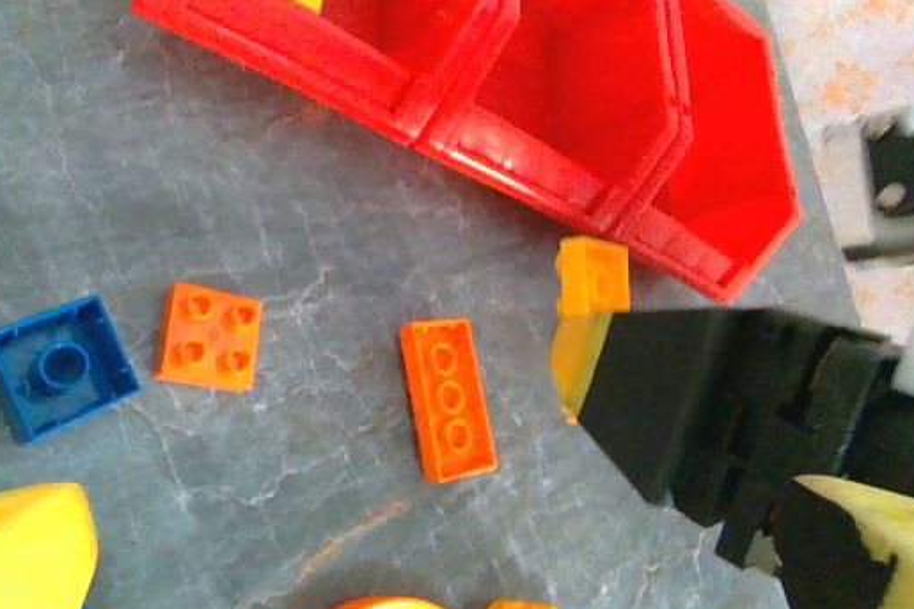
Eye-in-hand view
- Determine the length of the orange brick at pixel (439,352).
- ~2.6in
- For my depth test, please say which of the blue brick at pixel (57,363) and the orange brick at pixel (439,352) is the farther object.
- the orange brick
